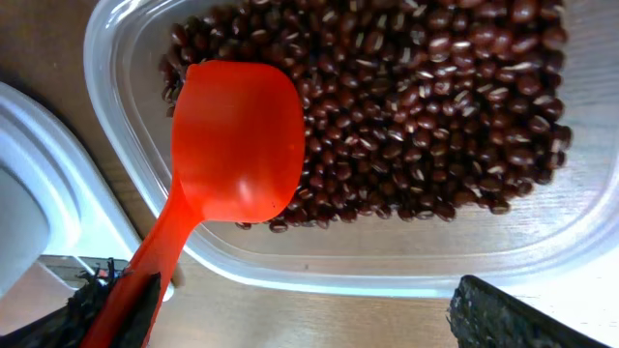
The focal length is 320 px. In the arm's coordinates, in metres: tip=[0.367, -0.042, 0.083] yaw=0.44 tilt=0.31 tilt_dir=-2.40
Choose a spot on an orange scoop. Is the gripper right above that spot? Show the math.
Orange scoop: at (237, 127)
Going straight down, the gripper lands at: (337, 207)
Error right in the picture ≈ -0.027 m
Error up in the picture ≈ 0.043 m
Picture right, in the arm's axes = (cos(yaw), sin(yaw)) = (cos(0.44), sin(0.44)) = (0.905, 0.426)
Picture up, in the arm's axes = (-sin(yaw), cos(yaw)) = (-0.426, 0.905)
Move = error right × picture right + error up × picture up = -0.027 × (0.905, 0.426) + 0.043 × (-0.426, 0.905) = (-0.043, 0.027) m
Target = tip + move = (0.367, -0.042) + (-0.043, 0.027) = (0.324, -0.015) m
Distance to move = √((-0.043)² + 0.027²) = 0.051 m
Lined up (within 0.02 m)? 0.051 ≥ 0.02, so no
